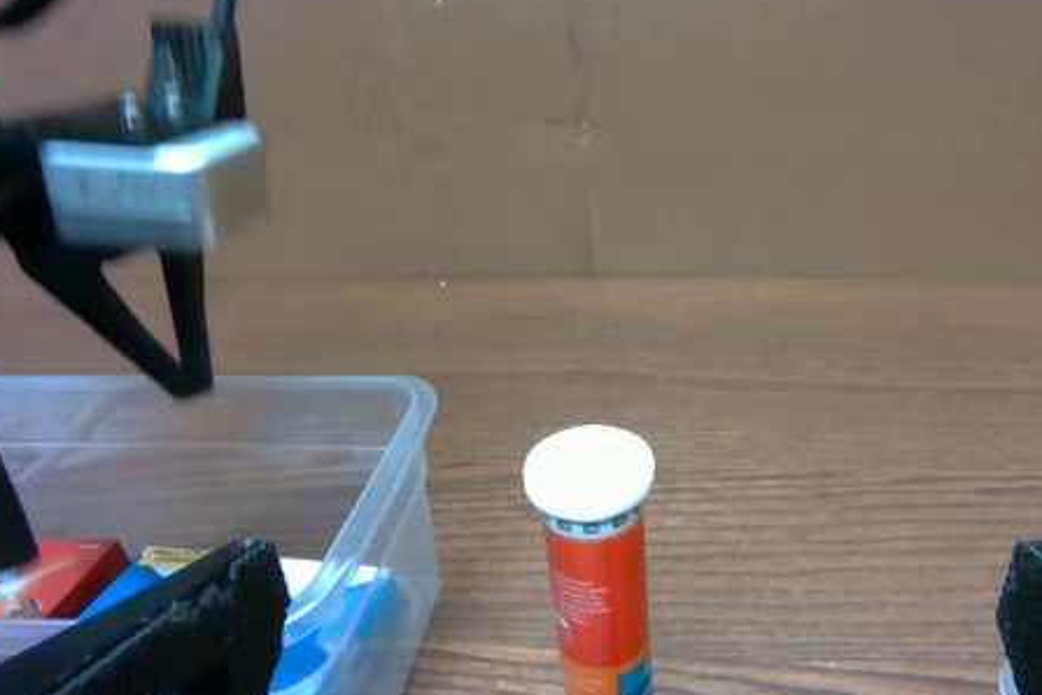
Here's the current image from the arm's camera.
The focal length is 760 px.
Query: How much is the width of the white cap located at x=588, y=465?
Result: 0.034 m
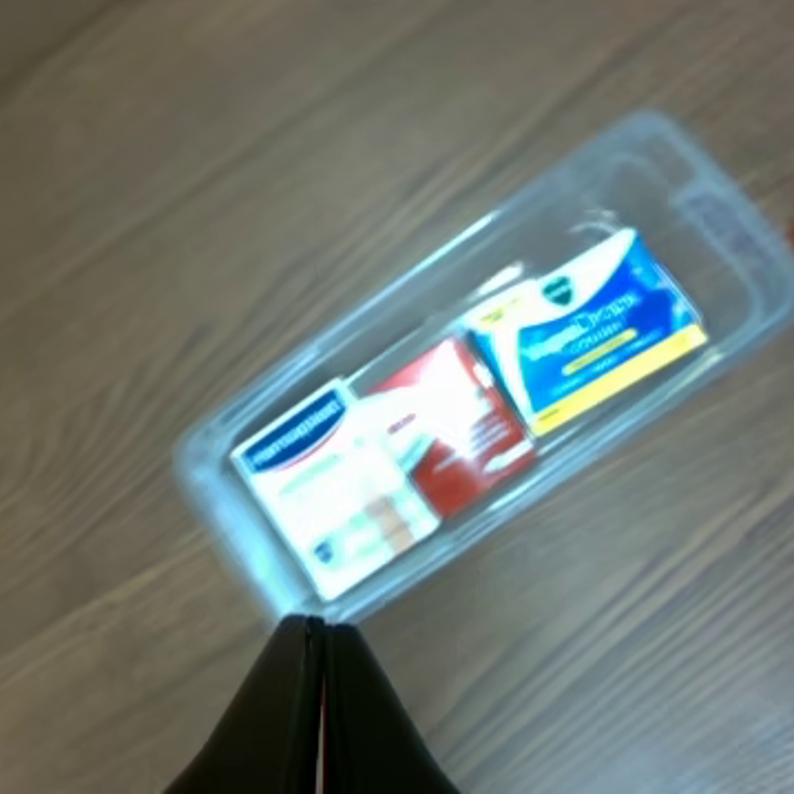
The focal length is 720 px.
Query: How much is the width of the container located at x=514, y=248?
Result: 0.170 m
